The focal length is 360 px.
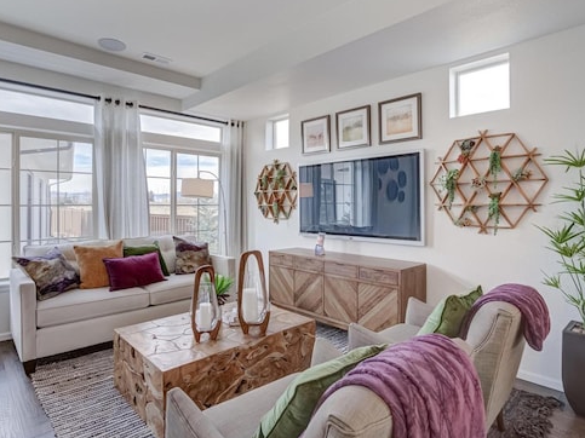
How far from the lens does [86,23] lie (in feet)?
9.25

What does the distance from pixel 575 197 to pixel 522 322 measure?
1296 millimetres

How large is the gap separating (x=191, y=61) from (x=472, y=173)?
2.93 m

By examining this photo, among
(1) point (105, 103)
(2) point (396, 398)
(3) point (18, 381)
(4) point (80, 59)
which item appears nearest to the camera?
(2) point (396, 398)

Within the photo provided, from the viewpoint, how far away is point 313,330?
8.68 feet

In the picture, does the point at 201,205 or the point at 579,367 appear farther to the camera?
the point at 201,205

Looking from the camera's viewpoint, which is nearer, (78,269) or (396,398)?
(396,398)

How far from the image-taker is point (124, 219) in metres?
4.02

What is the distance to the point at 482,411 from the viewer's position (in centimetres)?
105

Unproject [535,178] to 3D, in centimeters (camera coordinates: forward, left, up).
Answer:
(276, -178, 31)

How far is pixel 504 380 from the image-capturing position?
1.77m

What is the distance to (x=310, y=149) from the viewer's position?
14.3ft

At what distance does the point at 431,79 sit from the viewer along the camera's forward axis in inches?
129

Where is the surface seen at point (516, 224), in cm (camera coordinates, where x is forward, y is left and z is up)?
(286, -169, -3)

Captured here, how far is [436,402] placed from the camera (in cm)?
88

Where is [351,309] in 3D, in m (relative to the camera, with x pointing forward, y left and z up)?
(3.44, -0.54, -0.83)

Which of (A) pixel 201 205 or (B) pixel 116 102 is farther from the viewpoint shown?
(A) pixel 201 205

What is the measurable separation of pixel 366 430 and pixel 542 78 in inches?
116

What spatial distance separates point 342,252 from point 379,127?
4.57 ft

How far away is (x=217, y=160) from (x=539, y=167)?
3.83m

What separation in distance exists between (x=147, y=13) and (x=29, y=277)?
2.34 meters

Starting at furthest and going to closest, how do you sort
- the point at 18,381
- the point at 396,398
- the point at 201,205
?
the point at 201,205 → the point at 18,381 → the point at 396,398

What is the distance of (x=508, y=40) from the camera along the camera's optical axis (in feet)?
8.82
